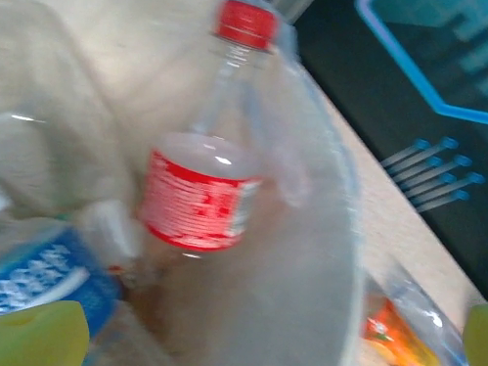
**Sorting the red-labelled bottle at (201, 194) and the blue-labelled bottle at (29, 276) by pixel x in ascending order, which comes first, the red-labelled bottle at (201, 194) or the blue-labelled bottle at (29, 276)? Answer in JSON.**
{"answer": "the blue-labelled bottle"}

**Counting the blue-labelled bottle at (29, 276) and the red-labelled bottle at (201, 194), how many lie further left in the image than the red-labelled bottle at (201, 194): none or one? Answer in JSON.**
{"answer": "one"}

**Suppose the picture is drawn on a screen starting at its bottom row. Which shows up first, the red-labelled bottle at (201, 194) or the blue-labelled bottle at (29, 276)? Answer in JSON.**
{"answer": "the blue-labelled bottle"}

